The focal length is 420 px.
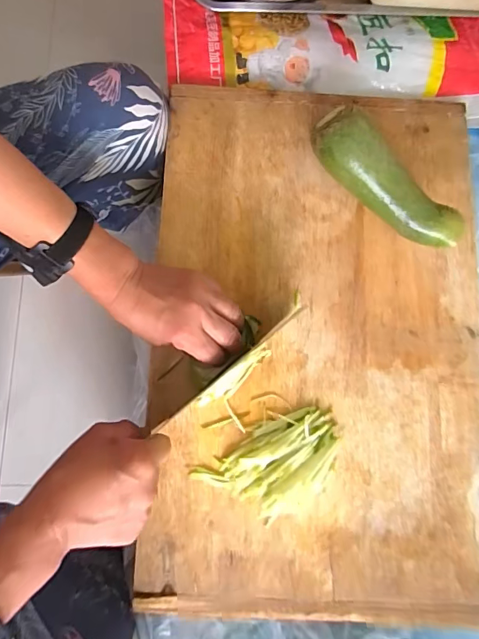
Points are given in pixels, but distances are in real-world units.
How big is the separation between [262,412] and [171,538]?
5.96 inches

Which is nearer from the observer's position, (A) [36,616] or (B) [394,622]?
(A) [36,616]

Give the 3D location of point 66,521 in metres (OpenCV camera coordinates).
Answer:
(-0.131, 0.139, 0.352)

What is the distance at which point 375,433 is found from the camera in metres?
0.514

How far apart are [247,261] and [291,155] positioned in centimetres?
14.1

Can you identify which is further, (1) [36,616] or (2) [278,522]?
(2) [278,522]

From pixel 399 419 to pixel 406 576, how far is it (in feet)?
0.479

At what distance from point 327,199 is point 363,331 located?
0.155 metres

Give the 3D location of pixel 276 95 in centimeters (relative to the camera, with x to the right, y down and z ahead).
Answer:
(4.7, -28.0, 47.1)

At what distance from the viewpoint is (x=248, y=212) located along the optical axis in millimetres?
478

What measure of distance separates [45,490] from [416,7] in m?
0.646

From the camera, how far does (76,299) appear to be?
102.6cm

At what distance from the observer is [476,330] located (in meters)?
0.526

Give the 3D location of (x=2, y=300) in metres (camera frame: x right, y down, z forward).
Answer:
(-0.531, -0.052, 0.910)

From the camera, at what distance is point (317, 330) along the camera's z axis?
1.647ft

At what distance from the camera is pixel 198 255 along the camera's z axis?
473 millimetres

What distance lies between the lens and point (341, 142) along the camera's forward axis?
1.373 feet

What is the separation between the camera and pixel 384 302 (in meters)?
0.504

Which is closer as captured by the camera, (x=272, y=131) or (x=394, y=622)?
(x=272, y=131)

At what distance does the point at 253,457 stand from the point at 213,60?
1.509 ft

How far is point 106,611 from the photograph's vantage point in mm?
488
